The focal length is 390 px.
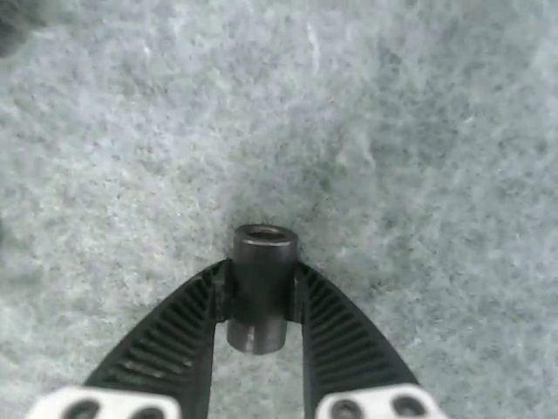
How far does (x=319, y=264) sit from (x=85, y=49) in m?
0.10

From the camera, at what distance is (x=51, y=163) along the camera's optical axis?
0.12 m

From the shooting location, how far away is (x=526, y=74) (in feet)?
0.38

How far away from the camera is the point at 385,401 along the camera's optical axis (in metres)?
0.07

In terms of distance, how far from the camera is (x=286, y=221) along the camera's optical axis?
0.12m

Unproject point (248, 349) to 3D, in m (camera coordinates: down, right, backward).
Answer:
(0.041, -0.011, -0.117)

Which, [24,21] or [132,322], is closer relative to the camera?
[24,21]

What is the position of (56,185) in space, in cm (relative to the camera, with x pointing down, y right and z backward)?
(-0.8, -7.1, -12.1)

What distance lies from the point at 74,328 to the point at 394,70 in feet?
0.43

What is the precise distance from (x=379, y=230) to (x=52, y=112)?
10.6 cm

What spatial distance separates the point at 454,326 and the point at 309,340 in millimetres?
66

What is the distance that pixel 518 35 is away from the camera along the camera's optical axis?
0.376 feet

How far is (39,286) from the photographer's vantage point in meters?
0.13

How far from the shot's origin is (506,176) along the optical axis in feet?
0.41

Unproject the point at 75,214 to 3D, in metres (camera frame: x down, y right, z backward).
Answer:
(0.001, -0.066, -0.123)

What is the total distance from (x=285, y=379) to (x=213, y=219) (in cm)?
6.1

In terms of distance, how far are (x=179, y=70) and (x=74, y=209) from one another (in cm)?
5.4

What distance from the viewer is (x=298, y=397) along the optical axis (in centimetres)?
13.7

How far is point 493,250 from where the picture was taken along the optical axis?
5.07 inches
